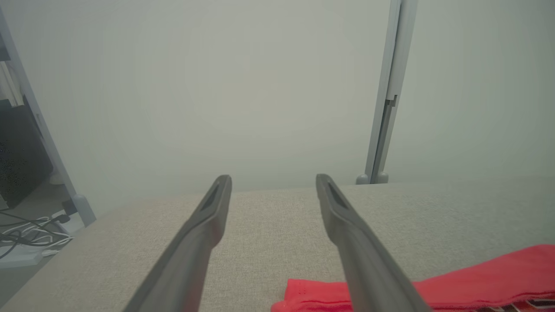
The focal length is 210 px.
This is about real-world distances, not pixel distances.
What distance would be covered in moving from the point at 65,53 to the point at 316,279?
0.757 m

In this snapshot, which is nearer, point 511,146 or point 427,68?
point 427,68

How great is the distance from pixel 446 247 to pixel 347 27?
56.2 cm

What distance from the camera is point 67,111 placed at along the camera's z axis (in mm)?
552

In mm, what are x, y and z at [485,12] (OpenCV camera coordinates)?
(590, -437, 562)

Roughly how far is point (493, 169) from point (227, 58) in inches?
39.99

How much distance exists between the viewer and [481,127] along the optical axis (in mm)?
700

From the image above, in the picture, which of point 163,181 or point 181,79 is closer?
point 181,79

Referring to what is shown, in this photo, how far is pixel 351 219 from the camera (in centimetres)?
7.8

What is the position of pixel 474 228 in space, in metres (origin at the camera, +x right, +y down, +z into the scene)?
(0.284, 0.091, 0.297)

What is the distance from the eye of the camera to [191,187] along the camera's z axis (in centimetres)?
68.6

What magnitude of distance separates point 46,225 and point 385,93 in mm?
1371

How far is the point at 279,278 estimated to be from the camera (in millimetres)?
240

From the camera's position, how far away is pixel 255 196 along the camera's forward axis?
15.91 inches

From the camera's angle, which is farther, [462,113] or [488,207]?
[462,113]

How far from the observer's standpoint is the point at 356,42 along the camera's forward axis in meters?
0.578

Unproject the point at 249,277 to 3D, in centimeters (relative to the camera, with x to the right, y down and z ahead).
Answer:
(-3.3, 12.9, 24.4)

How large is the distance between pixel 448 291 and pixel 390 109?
58.2cm

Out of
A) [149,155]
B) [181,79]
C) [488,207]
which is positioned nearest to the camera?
[488,207]

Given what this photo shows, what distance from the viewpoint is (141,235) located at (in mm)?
320

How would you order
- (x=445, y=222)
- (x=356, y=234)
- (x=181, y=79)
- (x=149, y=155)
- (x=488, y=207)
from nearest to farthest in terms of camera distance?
(x=356, y=234) → (x=445, y=222) → (x=488, y=207) → (x=181, y=79) → (x=149, y=155)

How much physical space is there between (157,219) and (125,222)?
0.057 meters

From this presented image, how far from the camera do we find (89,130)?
58.1 cm
